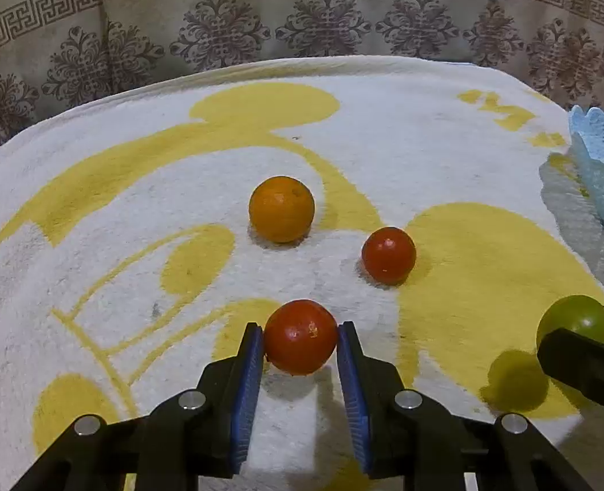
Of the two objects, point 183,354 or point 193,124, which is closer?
point 183,354

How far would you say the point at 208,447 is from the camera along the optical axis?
0.222 feet

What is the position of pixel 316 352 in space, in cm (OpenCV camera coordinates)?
(0.5, 3.7, 11.8)

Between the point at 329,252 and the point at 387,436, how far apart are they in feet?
0.459

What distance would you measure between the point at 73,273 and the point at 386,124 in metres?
0.283

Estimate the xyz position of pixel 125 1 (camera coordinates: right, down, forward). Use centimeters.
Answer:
(-22.3, -30.8, 32.4)

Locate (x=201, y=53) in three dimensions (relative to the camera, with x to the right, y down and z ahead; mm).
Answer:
(-142, -272, 433)

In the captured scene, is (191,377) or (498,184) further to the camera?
(498,184)

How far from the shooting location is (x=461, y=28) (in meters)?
0.468

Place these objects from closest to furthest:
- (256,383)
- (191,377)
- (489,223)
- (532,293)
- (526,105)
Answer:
(256,383) < (191,377) < (532,293) < (489,223) < (526,105)

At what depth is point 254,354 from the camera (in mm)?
105

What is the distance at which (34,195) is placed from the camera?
239mm

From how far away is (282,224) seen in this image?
196 millimetres

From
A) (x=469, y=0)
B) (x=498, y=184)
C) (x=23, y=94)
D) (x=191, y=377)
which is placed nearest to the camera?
(x=191, y=377)

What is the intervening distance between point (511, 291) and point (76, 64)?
563 mm

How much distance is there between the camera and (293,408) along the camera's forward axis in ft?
0.467

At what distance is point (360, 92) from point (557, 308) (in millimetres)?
317

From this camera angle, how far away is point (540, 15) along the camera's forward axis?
1.281 feet

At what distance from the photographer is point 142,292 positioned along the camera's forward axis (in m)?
0.185

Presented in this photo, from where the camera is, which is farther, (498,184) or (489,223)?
(498,184)

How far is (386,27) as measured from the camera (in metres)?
0.466

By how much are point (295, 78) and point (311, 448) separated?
393 mm

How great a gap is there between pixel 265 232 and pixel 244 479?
5.15 inches
